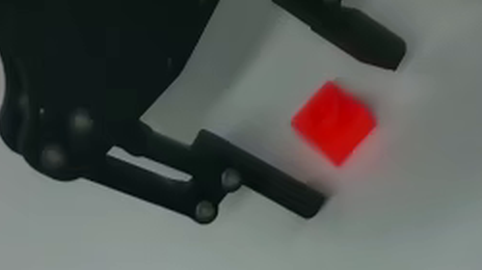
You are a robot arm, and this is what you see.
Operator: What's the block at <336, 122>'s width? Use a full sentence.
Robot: The width across the block at <336, 122> works out to 0.02 m.
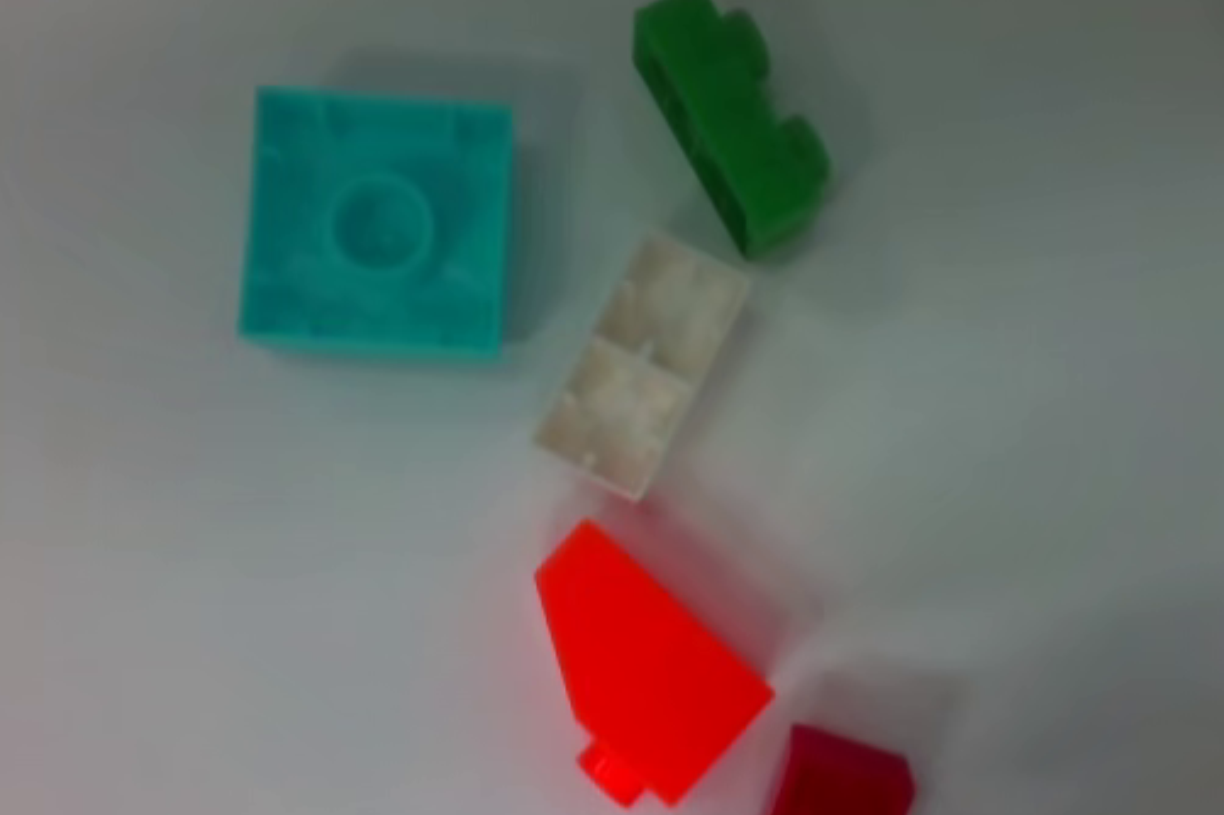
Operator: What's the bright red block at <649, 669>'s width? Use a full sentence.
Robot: The width across the bright red block at <649, 669> works out to 0.02 m.
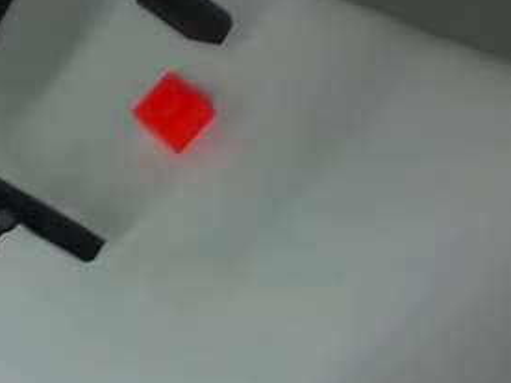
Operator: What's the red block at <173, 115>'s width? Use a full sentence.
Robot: The width across the red block at <173, 115> works out to 0.02 m.
